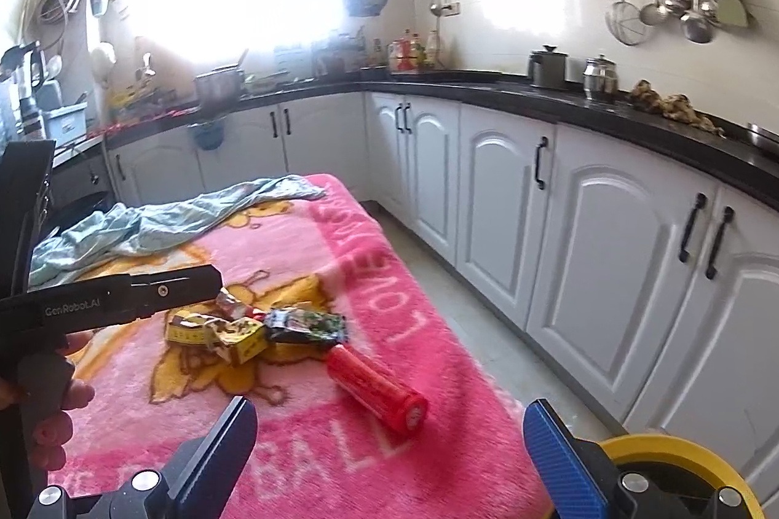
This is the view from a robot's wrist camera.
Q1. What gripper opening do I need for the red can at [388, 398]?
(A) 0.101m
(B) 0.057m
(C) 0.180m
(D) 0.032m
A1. (D)

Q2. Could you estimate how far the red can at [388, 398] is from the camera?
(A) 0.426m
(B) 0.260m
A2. (B)

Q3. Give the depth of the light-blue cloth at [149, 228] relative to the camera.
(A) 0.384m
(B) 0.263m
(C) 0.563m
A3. (C)

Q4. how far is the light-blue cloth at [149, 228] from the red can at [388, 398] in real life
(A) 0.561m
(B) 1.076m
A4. (A)

